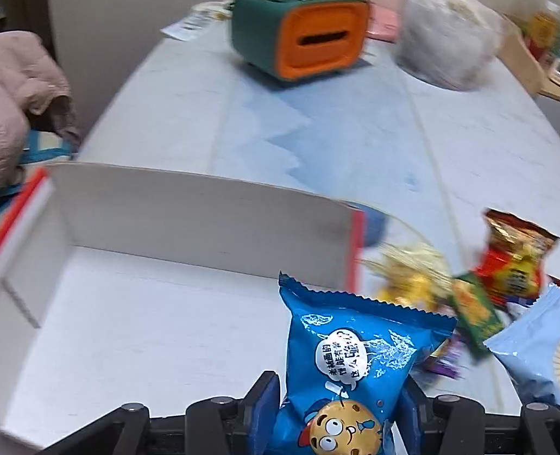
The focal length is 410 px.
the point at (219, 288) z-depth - 36 cm
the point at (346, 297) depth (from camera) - 15 cm
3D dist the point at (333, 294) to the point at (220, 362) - 20 cm
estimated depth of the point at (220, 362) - 31 cm
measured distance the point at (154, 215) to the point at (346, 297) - 23 cm
